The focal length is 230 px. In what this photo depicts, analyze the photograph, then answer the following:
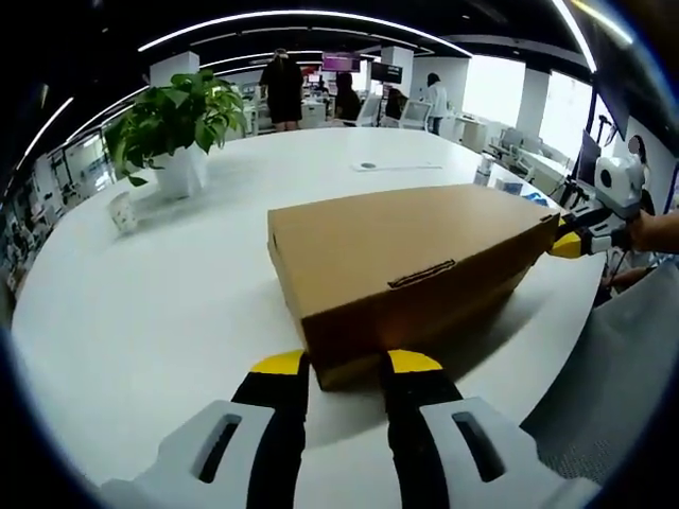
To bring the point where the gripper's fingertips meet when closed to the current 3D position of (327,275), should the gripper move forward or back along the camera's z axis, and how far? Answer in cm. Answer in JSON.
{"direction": "back", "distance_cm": 2.3}

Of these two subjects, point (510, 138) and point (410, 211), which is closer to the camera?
point (410, 211)

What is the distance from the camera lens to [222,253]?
0.291m

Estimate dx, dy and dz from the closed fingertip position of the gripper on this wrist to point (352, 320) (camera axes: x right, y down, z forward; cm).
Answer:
(0.5, -2.2, -3.5)

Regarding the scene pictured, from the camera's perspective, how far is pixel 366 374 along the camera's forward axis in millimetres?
181

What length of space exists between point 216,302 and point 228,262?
0.225ft

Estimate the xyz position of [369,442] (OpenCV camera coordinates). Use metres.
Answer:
(0.018, 0.156, 0.133)

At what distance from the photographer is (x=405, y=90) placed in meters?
5.132

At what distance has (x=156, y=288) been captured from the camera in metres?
0.229

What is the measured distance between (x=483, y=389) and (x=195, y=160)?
647mm

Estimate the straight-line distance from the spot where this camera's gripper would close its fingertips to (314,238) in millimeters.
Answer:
62

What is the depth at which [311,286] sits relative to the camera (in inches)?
3.77

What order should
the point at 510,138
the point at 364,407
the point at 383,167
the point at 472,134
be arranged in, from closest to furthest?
the point at 364,407, the point at 383,167, the point at 510,138, the point at 472,134

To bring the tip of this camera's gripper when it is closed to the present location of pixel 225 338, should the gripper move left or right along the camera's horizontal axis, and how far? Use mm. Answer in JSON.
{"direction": "left", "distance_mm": 124}

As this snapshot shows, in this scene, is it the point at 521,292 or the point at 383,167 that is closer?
the point at 521,292

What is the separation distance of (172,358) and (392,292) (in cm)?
24.0

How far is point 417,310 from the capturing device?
0.339 feet

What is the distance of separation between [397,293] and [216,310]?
0.723 ft

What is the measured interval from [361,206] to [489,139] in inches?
213.64

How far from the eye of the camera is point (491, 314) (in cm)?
23.0

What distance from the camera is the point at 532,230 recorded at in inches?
5.42

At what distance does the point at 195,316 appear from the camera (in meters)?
0.210

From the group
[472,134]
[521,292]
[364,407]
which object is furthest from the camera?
[472,134]

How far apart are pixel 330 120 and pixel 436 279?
3.363 m

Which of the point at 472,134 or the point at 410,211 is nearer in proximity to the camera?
the point at 410,211

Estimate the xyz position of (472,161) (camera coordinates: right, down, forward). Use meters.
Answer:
(0.494, -0.356, 0.734)

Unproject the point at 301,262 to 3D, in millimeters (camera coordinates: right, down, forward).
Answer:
(-23, 5, 113)
